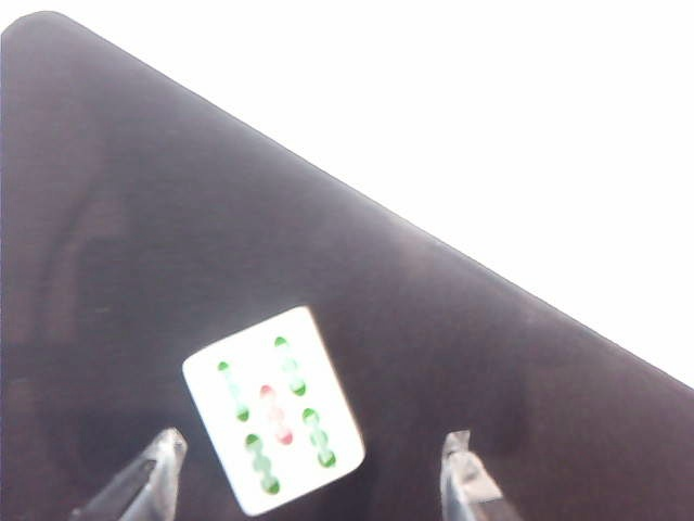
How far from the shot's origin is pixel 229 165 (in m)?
0.15

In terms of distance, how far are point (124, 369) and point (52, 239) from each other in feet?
0.14

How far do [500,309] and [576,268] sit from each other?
28 millimetres

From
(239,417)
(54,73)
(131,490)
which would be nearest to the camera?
(131,490)

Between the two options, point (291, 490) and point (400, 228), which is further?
point (400, 228)

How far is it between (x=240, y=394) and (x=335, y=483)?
0.05 m

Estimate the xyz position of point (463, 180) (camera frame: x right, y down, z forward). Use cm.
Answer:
(3.4, -2.6, 15.6)

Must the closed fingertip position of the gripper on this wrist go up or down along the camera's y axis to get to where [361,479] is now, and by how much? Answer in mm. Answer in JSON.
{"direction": "down", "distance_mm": 28}

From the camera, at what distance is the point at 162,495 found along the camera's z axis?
90mm

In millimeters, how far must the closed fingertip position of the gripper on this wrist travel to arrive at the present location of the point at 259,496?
42

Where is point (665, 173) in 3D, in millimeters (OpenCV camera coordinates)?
(100, -29, 161)

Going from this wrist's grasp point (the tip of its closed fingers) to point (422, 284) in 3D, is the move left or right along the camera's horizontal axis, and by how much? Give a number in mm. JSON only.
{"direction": "right", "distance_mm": 30}

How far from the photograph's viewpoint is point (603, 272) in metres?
0.16

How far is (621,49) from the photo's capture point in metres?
0.16

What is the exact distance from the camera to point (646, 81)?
0.530 feet

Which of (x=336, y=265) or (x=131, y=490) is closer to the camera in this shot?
(x=131, y=490)

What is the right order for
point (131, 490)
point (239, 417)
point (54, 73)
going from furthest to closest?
point (54, 73)
point (239, 417)
point (131, 490)

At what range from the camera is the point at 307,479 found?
12.7cm

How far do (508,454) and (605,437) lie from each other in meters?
0.03

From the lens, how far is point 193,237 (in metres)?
0.15

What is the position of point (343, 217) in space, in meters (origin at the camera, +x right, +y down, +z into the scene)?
(-0.004, -0.014, 0.152)

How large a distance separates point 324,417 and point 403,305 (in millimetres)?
43

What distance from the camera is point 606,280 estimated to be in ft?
0.52

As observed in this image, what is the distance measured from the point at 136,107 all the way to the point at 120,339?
0.226ft

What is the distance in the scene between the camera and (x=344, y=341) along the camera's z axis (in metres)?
0.15

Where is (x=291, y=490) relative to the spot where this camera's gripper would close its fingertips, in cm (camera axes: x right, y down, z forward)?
(-0.7, 2.1, 3.2)
